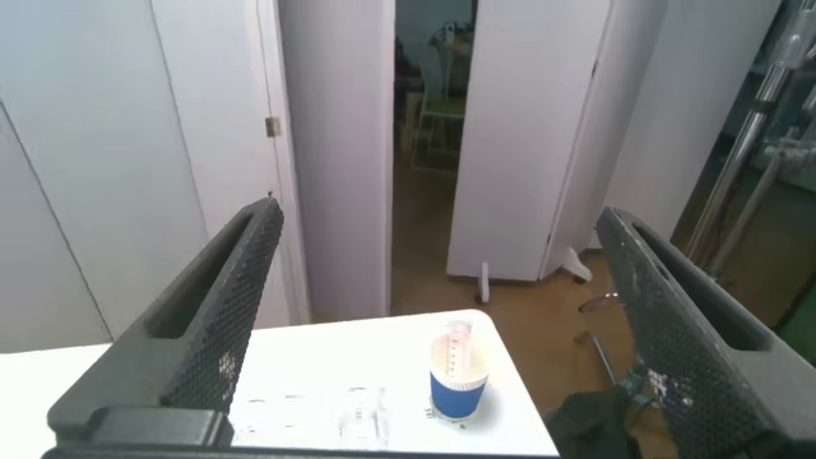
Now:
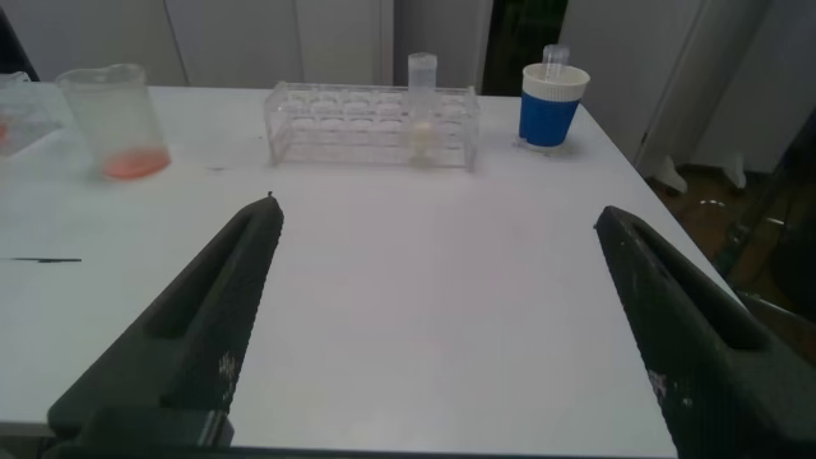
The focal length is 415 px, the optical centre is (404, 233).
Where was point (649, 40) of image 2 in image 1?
[540, 158]
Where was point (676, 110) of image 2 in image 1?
[572, 211]
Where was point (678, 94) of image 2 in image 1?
[572, 199]
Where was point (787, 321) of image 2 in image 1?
hidden
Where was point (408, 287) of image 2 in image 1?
out of view
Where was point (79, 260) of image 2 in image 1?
out of view
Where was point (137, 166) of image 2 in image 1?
out of view
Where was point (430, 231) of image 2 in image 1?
out of view
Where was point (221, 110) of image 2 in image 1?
hidden
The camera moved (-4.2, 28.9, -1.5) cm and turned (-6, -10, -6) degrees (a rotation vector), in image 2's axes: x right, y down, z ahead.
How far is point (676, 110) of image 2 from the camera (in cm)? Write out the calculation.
Match in image 1: (572, 211)
Lens distortion: small
With the camera's turn undone = (572, 211) rotated by (6, 10, 6) degrees = (670, 187)
Disparity in y = 187 - 110 = 77 px
Pixels from centre = 187 - 233 = -46 px
Depth = (focal length × move down - pixels from centre × move ahead) / disparity = (415 × 28.9 - (-46) × (-1.5)) / 77 = (11993.5 - 69) / 77 = 11924.5 / 77 = 154.9 cm
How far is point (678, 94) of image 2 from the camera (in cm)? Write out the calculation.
Match in image 1: (572, 199)
Lens distortion: small
With the camera's turn undone = (572, 199) rotated by (6, 10, 6) degrees = (672, 173)
Disparity in y = 173 - 94 = 79 px
Pixels from centre = 173 - 233 = -60 px
Depth = (focal length × move down - pixels from centre × move ahead) / disparity = (415 × 28.9 - (-60) × (-1.5)) / 79 = (11993.5 - 90) / 79 = 11903.5 / 79 = 150.7 cm
